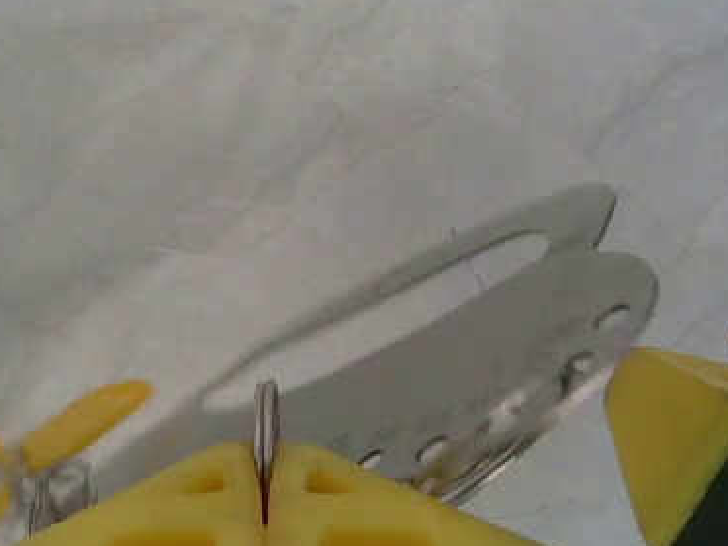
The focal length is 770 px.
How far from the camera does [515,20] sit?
0.371 m

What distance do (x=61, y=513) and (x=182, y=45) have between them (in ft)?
0.604

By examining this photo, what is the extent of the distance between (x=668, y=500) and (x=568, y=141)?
240 mm

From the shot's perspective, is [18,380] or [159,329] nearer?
[18,380]

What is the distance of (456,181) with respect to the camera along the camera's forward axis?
0.336 metres

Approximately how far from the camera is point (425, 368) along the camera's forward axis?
30.9cm

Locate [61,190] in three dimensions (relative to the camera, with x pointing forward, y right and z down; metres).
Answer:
(0.273, -0.112, -0.030)

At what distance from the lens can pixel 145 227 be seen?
282 millimetres

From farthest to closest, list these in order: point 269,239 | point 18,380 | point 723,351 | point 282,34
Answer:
point 723,351 → point 282,34 → point 269,239 → point 18,380

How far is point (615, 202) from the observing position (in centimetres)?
36.4

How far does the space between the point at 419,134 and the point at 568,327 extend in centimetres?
10.2

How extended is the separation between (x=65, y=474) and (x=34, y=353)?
0.042 metres

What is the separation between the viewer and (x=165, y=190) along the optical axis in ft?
0.945

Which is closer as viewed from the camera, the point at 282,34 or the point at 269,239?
the point at 269,239

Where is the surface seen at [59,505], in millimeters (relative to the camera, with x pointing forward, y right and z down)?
(248, -100, 76)

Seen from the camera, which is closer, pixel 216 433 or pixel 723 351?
pixel 216 433

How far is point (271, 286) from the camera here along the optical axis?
0.965 feet

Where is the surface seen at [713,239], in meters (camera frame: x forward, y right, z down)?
(0.378, 0.160, -0.016)

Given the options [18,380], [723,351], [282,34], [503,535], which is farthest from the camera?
[723,351]

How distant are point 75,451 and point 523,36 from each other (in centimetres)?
27.1

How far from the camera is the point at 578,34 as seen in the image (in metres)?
0.383

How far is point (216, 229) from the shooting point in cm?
29.2

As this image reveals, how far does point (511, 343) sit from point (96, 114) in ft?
0.622
